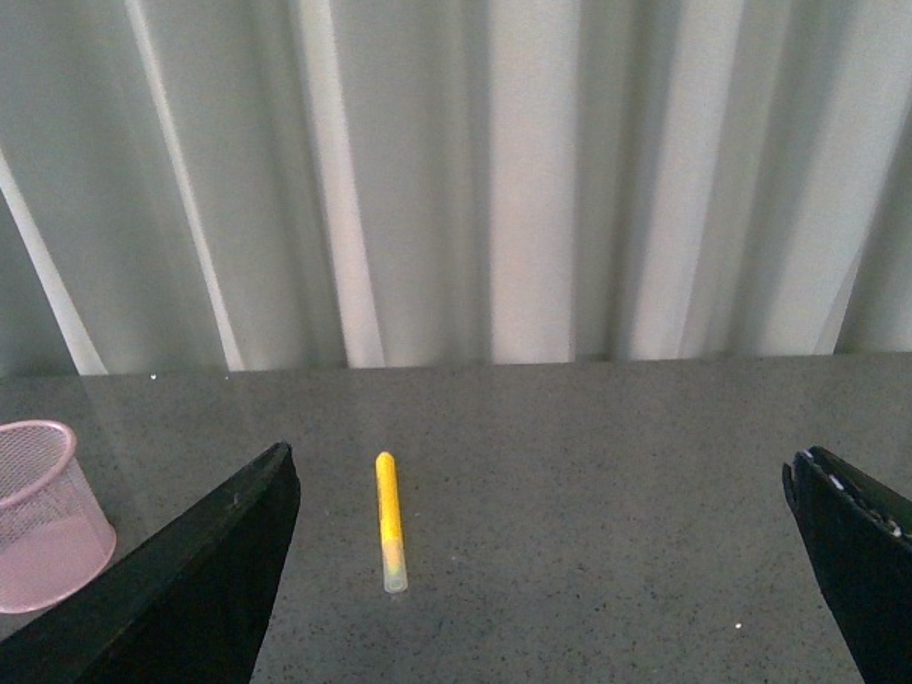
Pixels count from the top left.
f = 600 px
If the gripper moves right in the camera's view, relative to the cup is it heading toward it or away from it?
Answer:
away from it
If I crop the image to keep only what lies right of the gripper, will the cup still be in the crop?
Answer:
no
